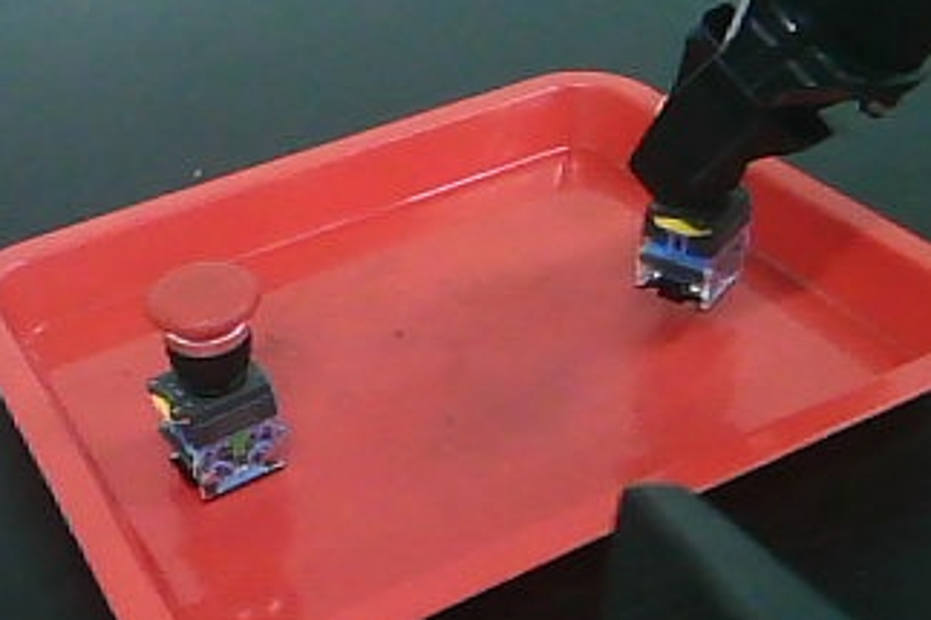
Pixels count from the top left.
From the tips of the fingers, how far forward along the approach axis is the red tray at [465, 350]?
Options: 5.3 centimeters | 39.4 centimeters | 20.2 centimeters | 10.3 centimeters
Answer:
39.4 centimeters
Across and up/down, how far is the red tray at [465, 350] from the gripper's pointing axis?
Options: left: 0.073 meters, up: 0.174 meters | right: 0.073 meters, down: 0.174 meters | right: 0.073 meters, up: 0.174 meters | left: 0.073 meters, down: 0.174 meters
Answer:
right: 0.073 meters, down: 0.174 meters
